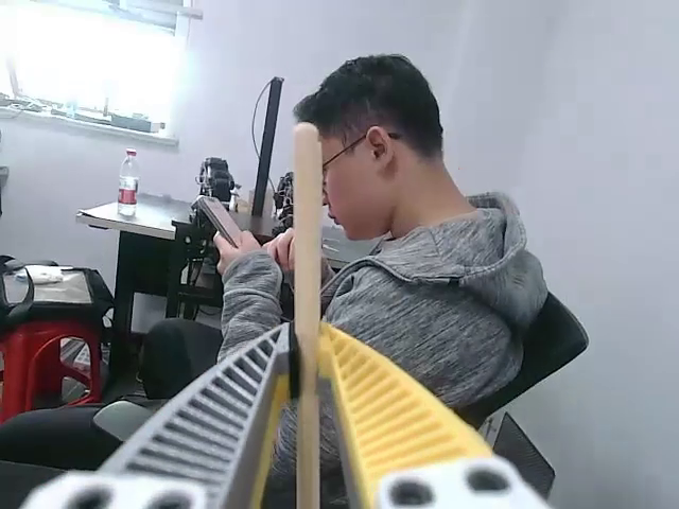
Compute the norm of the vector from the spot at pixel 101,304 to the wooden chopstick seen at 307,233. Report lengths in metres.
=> About 1.476m.
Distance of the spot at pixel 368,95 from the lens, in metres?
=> About 0.605m.
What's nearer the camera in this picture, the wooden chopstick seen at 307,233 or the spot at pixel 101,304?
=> The wooden chopstick seen at 307,233.
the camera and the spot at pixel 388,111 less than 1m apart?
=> Yes.
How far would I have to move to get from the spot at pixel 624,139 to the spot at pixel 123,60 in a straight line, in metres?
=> About 1.666m.
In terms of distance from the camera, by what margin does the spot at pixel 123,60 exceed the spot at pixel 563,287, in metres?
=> About 0.502m.
